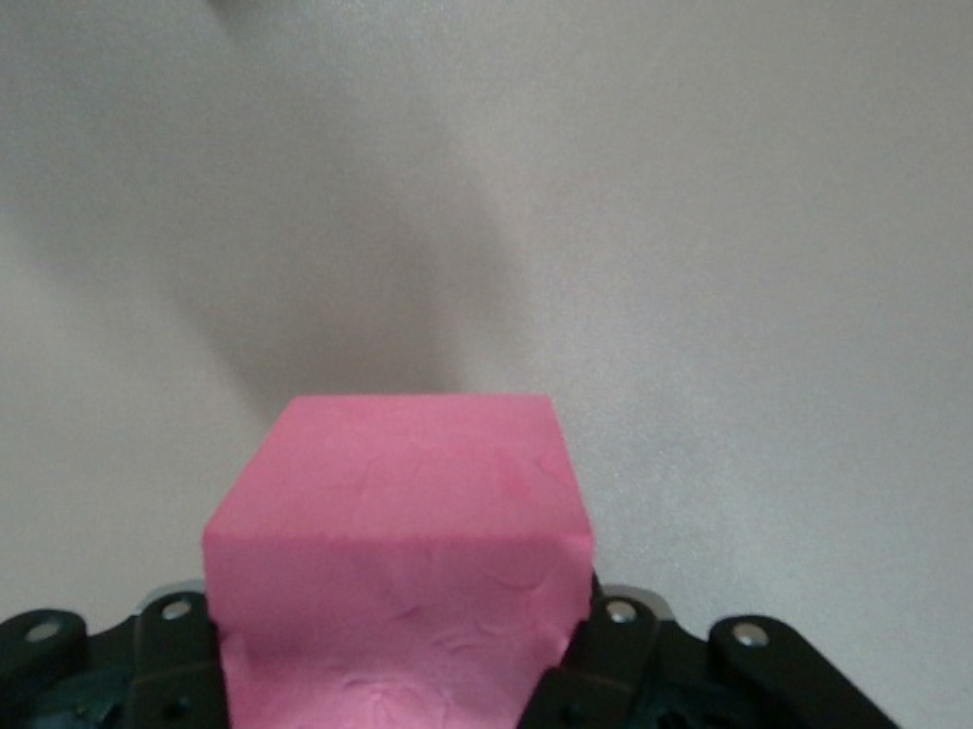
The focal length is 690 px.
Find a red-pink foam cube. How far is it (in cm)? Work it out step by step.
Position in the image: (396, 550)
Endpoints: (206, 562), (591, 562)
Size in pixels = 591 - 206 = 385 px
Actual size ≈ 5.9 cm
Distance = focal length · actual size / size in pixels = 690 · 5.9 / 385 = 10.6 cm
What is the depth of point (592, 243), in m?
0.22
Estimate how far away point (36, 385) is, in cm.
22.7
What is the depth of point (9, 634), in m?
0.10
